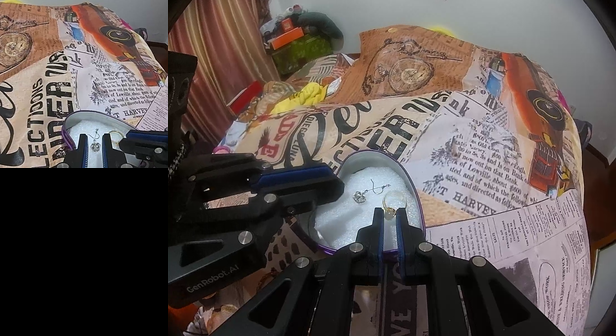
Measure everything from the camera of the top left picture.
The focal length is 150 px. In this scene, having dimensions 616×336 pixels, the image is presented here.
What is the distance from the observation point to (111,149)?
9.2 cm

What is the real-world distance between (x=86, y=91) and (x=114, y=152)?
0.544 ft

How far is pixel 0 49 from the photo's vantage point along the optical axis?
413 mm

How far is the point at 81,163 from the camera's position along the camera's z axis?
0.258 feet

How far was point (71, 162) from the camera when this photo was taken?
82 mm

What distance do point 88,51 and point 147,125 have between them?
0.815 feet

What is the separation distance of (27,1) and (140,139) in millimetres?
1370

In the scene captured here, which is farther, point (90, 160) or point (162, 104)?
point (162, 104)

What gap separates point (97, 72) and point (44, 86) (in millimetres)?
108

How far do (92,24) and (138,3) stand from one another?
3.890ft

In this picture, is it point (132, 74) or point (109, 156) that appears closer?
point (109, 156)

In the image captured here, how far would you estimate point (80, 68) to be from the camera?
0.29 metres

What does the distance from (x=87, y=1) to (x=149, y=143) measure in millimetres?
1454

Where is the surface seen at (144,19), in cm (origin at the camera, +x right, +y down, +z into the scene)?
(71.7, -82.0, 162.4)

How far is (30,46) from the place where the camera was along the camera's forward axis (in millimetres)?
435

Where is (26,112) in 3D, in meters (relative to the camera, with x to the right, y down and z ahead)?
(-0.085, 0.040, 0.204)

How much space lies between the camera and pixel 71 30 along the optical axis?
0.52 metres

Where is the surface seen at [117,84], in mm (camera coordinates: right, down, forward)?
(60, 1, 269)

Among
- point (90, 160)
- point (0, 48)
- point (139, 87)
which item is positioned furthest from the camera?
point (0, 48)

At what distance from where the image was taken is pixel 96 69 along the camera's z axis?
29.1 cm

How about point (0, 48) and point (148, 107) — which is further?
point (0, 48)

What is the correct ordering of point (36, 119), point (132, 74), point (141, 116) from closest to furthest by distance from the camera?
point (36, 119) → point (141, 116) → point (132, 74)

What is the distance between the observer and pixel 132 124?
20.9cm
